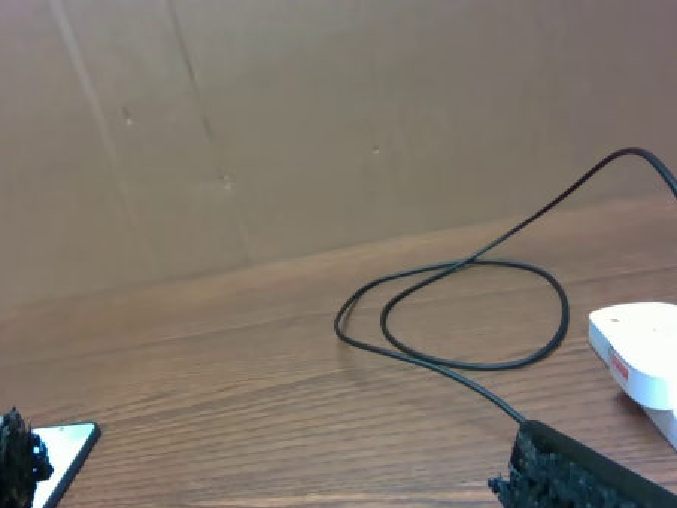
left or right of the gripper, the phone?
left

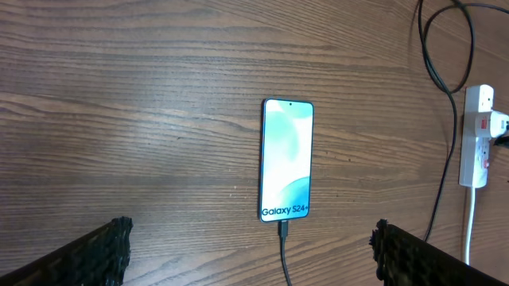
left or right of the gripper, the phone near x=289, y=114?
right

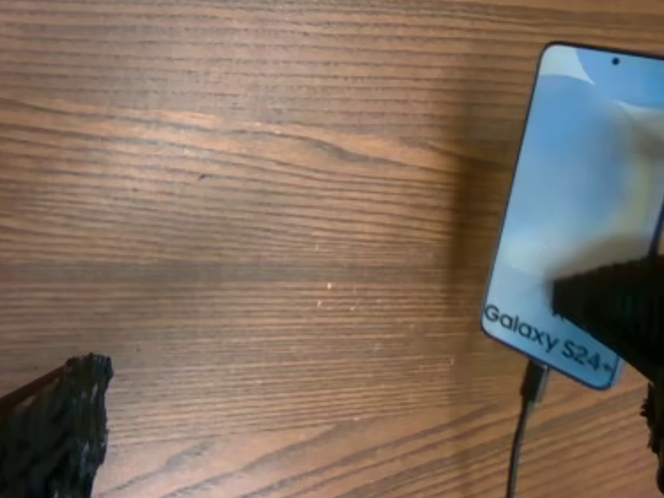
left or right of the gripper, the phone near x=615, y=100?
right

